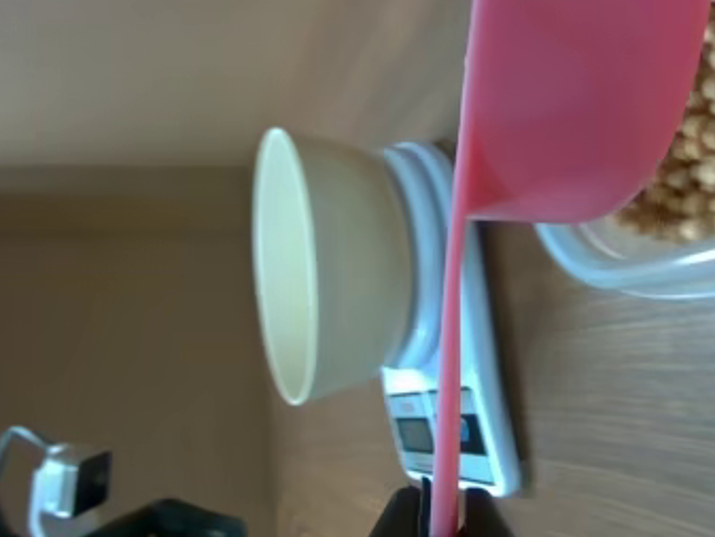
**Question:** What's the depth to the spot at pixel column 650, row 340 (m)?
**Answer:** 0.261m

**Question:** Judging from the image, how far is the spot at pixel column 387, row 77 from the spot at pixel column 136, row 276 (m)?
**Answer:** 0.782m

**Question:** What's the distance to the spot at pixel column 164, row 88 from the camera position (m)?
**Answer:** 0.923m

